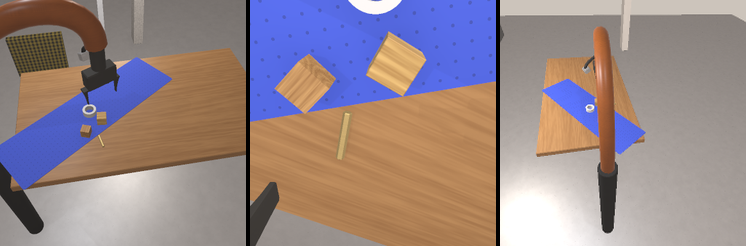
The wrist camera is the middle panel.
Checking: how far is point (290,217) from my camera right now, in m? Somewhere near 1.444 m.
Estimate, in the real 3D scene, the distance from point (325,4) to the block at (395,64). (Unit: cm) Somewhere around 7.6 cm.
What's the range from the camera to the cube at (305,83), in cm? 22.1 cm.
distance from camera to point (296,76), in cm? 21.9 cm, roughly.
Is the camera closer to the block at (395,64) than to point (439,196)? Yes.
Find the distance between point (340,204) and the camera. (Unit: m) About 0.309 m from the camera.
